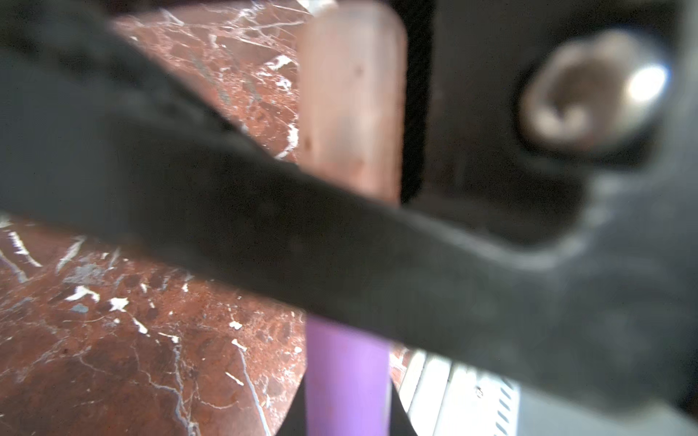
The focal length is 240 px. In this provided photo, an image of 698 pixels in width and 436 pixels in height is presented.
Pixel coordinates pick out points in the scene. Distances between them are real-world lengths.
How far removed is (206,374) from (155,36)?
1.224 feet

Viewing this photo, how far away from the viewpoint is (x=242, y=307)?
209mm

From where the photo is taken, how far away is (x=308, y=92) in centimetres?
4.7

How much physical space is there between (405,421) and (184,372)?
18.3cm

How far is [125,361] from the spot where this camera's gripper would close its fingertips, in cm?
17.1

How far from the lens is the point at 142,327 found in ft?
0.580

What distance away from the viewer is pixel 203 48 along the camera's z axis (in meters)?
0.335

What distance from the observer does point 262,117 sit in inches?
12.51

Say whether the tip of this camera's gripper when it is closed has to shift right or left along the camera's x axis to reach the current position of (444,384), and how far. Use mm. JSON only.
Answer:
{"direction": "right", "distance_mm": 99}

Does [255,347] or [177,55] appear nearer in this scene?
[255,347]

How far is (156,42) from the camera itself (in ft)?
1.002

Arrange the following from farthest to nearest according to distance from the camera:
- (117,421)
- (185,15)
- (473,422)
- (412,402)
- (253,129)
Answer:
1. (185,15)
2. (253,129)
3. (473,422)
4. (117,421)
5. (412,402)

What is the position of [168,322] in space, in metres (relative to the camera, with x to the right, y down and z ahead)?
(-0.135, 0.074, 0.184)

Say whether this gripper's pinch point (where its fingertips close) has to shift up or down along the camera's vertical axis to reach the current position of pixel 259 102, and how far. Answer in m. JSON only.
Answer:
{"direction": "up", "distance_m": 0.194}

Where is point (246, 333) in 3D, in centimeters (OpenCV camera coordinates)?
(-8.3, 8.9, 20.1)

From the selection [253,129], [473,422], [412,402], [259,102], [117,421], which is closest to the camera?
[412,402]

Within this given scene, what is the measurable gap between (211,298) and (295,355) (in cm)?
8.3

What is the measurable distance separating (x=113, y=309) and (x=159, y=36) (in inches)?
12.46

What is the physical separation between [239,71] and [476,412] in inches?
18.70

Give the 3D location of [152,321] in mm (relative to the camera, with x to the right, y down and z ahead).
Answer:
(-144, 72, 181)

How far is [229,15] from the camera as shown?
392 mm

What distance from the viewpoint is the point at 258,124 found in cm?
31.0

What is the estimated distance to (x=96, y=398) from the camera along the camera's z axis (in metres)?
0.153

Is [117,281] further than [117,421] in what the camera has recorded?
Yes

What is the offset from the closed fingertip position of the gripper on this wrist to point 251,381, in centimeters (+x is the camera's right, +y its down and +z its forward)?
(-7.3, 6.7, 9.3)

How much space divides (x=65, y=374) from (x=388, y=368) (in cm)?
21.5

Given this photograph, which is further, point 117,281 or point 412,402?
point 117,281
